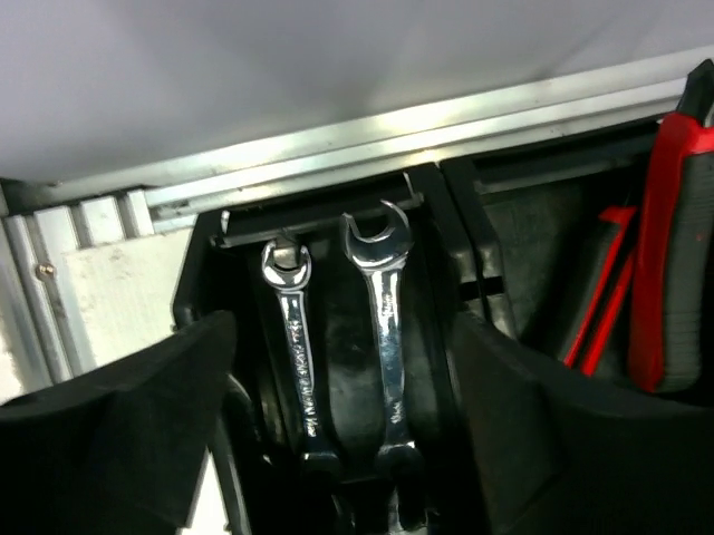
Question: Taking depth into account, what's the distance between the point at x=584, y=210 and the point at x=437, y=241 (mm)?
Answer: about 101 millimetres

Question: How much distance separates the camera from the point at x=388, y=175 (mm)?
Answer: about 210 millimetres

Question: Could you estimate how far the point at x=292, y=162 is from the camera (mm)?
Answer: about 262 millimetres

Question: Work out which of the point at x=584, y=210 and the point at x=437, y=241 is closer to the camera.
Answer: the point at x=437, y=241

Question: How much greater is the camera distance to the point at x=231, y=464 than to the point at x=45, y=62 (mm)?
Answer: about 51 millimetres

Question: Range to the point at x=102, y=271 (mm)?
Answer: about 251 millimetres

